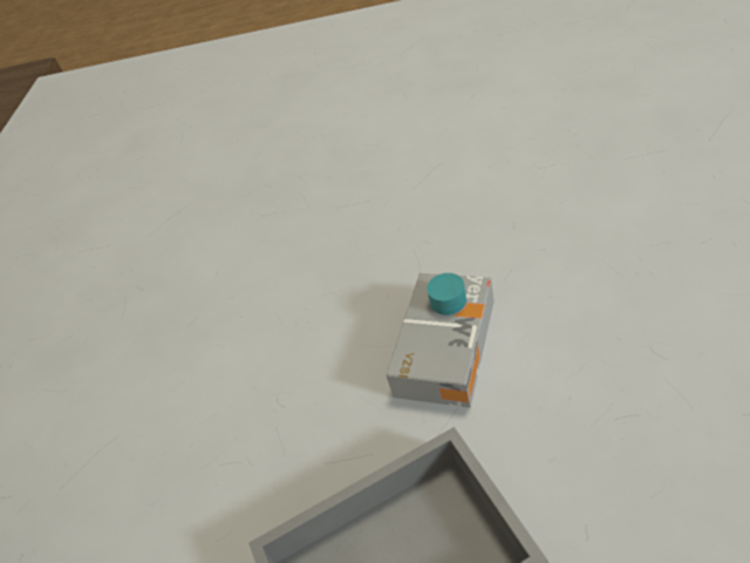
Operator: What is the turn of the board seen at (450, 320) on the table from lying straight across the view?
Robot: approx. 74 deg
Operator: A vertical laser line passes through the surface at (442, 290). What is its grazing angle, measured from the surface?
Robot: approx. 90 deg
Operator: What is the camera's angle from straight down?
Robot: approx. 45 deg
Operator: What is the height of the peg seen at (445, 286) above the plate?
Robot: approx. 1.0 cm
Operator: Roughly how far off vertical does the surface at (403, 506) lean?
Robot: approx. 90 deg
